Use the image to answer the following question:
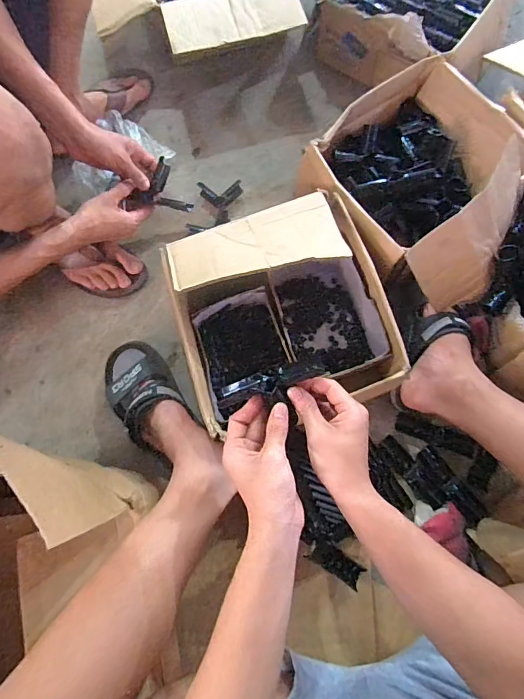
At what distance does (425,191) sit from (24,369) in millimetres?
782

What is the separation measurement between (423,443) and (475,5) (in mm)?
860

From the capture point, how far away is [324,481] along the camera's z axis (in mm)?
424

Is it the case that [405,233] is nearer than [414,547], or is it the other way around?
[414,547]

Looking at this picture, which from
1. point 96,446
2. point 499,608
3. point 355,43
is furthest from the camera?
point 355,43

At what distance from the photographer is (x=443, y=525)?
60.1cm

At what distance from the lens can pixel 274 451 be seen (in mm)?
415

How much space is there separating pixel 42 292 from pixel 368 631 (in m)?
0.798

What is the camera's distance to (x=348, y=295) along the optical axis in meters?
0.711

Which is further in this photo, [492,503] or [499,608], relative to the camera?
[492,503]

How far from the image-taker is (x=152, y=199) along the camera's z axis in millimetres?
712

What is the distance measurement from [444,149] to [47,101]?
660 mm

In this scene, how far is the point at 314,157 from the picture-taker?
0.665 meters

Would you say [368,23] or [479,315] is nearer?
[479,315]

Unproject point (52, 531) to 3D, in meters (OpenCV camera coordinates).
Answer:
(-0.208, 0.181, 0.428)

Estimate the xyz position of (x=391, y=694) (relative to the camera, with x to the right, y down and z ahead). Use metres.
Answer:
(0.143, 0.378, 0.463)

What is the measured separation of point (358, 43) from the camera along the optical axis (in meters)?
0.782

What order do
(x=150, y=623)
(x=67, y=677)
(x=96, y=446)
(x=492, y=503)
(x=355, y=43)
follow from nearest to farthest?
(x=67, y=677), (x=150, y=623), (x=492, y=503), (x=96, y=446), (x=355, y=43)

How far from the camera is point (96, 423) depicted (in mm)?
712

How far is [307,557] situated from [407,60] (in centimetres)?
87.8

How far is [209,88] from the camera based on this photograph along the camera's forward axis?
34.59 inches

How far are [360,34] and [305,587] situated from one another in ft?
3.297

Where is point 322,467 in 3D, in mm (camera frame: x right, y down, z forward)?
(63, 120, 422)
